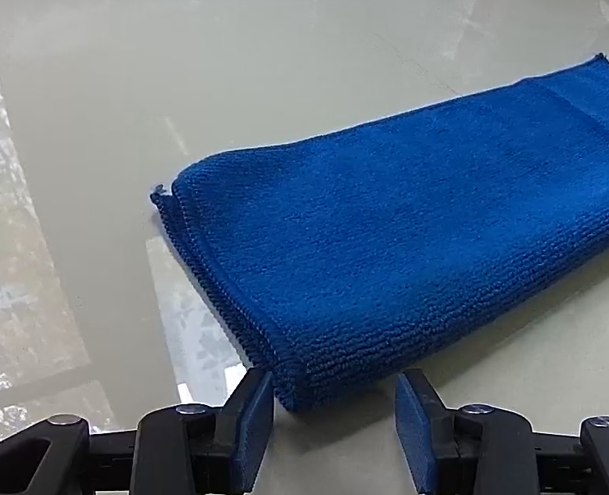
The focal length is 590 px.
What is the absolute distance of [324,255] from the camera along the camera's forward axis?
21.4 cm

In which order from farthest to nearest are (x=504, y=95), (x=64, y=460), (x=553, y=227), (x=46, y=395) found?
(x=504, y=95) > (x=553, y=227) > (x=46, y=395) > (x=64, y=460)

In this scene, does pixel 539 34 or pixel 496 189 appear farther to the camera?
pixel 539 34

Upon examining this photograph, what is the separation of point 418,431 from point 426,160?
0.569 feet

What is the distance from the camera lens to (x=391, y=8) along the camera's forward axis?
42.6 cm

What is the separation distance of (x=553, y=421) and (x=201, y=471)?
124 millimetres

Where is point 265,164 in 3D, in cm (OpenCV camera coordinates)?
(-1.7, -3.5, 24.7)

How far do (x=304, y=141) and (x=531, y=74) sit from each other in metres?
0.184

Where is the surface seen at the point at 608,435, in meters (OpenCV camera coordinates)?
(0.050, 0.032, 0.085)

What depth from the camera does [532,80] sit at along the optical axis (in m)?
0.331

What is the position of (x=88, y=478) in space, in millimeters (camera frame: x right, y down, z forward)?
(-37, 39, 91)

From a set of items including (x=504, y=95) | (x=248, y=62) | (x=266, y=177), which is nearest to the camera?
(x=266, y=177)

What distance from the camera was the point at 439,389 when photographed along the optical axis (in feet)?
0.588

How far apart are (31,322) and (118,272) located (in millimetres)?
39

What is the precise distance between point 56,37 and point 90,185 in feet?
0.643

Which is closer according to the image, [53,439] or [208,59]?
[53,439]

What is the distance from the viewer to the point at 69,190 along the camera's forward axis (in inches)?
9.91

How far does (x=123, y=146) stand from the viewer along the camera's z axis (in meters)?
0.278

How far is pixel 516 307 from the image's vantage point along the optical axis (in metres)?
0.196

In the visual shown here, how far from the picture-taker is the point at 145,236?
0.231 m

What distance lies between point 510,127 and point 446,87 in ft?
0.188

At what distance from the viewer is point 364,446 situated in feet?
0.543
